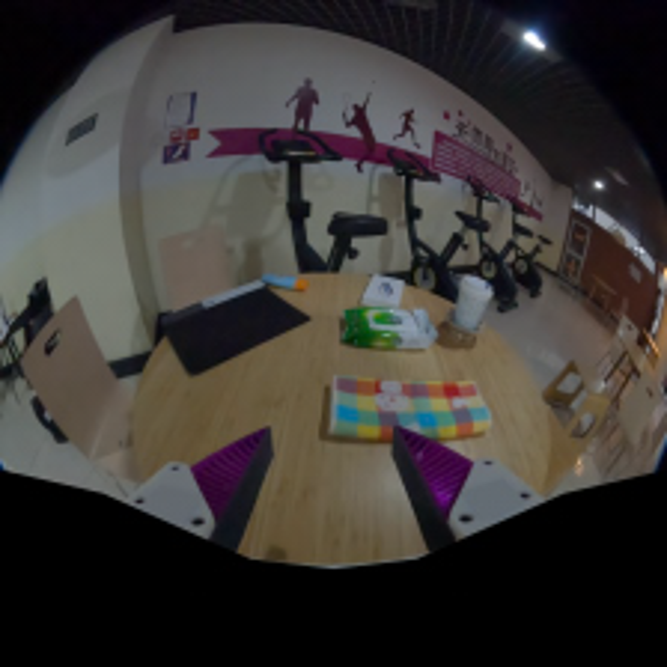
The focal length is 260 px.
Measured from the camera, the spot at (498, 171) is 285.1 centimeters away.
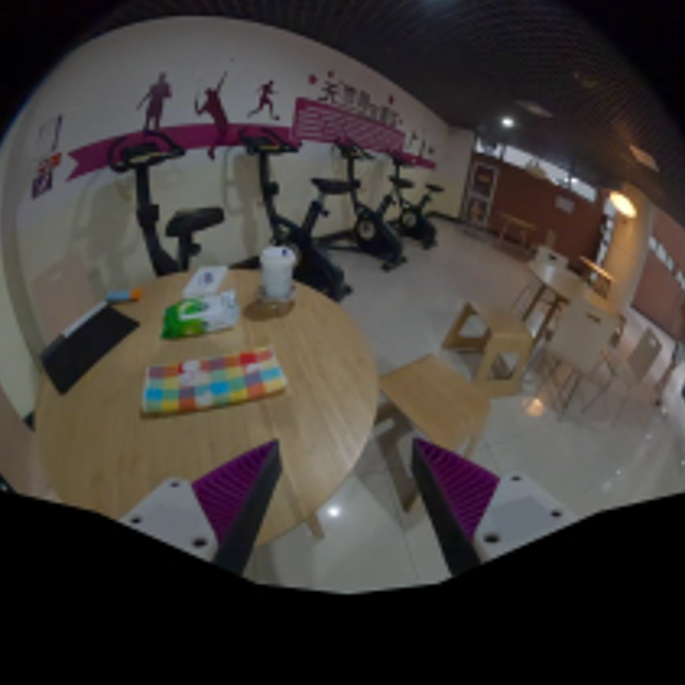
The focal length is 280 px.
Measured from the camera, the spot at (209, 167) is 186.5 centimeters away.
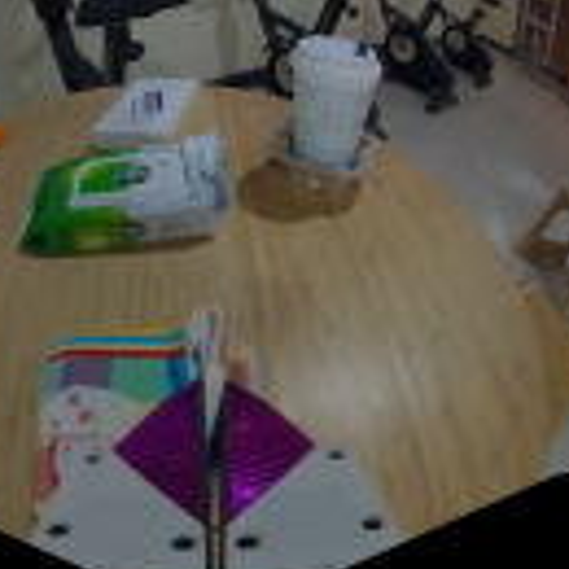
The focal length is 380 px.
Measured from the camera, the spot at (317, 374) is 27.9 centimeters away.
